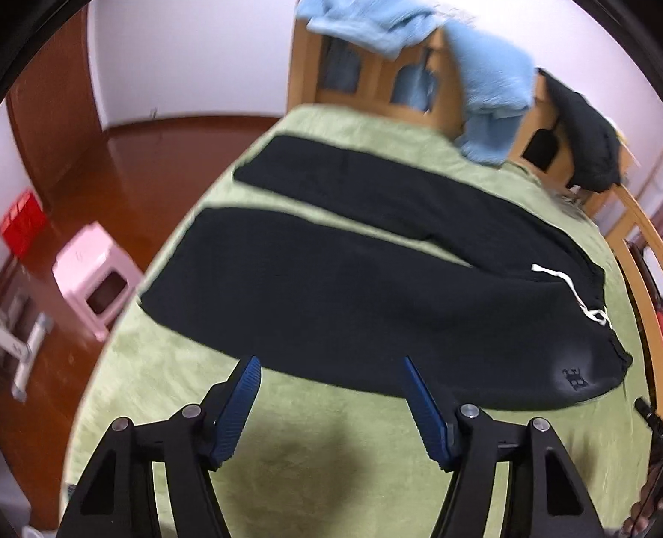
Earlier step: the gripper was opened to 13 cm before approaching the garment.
**Question:** At what distance from the camera does the green bed cover located at (x=326, y=448) appear? Answer in a sentence.
**Answer:** It's 8.8 inches away.

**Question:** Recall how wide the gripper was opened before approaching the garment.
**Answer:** 13 cm

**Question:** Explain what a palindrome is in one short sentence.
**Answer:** A palindrome is a word or phrase that reads the same forwards and backwards.

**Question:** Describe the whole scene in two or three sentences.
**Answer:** A pair of black pants with a white drawstring is spread out on a bed with a light green cover. Blue and dark fabric items hang over the wooden headboard, and a pink stool stands on the reddish-brown floor to the left. Two dark gripper fingers with blue pads reach in from the bottom of the view.

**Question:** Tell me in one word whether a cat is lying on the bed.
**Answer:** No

**Question:** Estimate how far from the lens pixel (x=314, y=453) is. Tell me briefly.
**Answer:** 8.6 inches from the camera.

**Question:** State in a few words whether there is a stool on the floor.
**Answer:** Yes, a pink one

**Question:** Distance of the black pants located at (x=336, y=267) relative to the green bed cover located at (x=326, y=448)? Tell me briefly.
**Answer:** approx 9.0 inches

**Question:** From pixel (x=260, y=82), how far is pixel (x=475, y=150)? Tell me briefly.
**Answer:** ~53.4 inches

